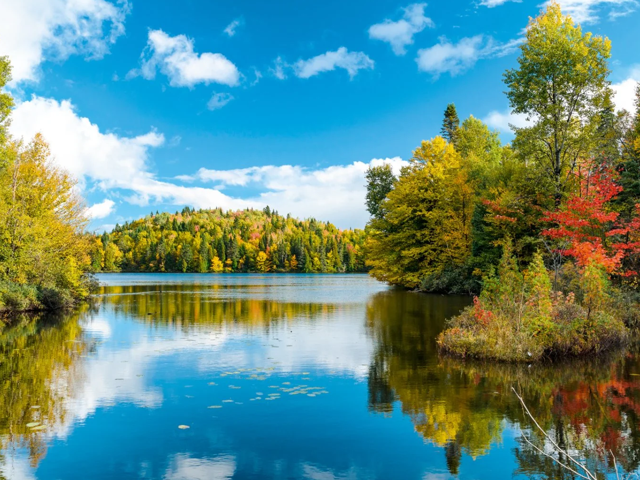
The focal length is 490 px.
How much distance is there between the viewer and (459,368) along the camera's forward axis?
12932 mm

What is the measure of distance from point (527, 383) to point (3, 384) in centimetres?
1225

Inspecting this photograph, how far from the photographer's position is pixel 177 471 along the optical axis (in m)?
6.87

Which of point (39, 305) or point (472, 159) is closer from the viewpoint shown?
point (39, 305)

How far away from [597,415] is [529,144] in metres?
20.9

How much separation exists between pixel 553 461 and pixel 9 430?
8.74 m

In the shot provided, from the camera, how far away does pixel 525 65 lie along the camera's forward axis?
26321mm

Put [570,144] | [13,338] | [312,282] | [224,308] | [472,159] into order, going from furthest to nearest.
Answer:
[312,282] → [472,159] → [224,308] → [570,144] → [13,338]

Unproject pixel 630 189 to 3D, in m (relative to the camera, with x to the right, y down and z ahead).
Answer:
(20.64, -3.35, 32.24)

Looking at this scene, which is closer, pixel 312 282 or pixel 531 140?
pixel 531 140

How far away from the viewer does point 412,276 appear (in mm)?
46073

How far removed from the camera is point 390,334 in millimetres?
19519

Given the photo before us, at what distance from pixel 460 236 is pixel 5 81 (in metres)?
35.1

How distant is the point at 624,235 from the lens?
25.3 m

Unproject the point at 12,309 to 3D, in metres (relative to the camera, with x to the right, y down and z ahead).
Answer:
(-16.62, 3.76, 26.60)

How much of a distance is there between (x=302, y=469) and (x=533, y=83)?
2520 centimetres

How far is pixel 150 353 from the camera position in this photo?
1574cm

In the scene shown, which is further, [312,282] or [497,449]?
[312,282]

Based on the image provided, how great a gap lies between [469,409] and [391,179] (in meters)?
48.0

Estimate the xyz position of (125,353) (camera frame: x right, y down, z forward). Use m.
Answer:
(-6.26, 3.63, 15.75)

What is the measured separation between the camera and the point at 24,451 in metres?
7.47

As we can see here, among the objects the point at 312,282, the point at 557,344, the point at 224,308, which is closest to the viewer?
the point at 557,344

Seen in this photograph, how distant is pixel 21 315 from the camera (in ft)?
89.3
